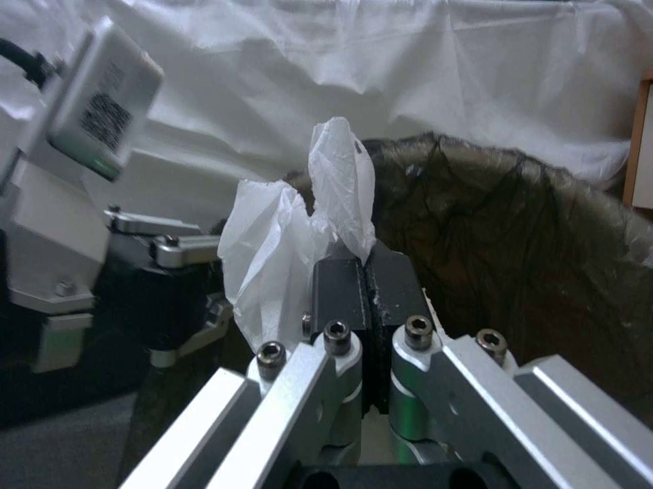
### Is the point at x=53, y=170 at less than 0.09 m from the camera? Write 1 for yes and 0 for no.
0

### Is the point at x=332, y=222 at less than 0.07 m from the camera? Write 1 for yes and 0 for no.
0

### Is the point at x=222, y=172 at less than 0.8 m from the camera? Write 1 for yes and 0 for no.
1

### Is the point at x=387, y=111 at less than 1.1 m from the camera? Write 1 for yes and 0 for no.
1

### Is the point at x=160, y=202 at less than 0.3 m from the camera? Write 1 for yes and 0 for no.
0

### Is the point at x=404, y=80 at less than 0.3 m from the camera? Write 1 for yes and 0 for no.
0

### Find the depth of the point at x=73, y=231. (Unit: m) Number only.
0.16

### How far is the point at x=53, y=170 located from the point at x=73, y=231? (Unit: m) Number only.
0.02

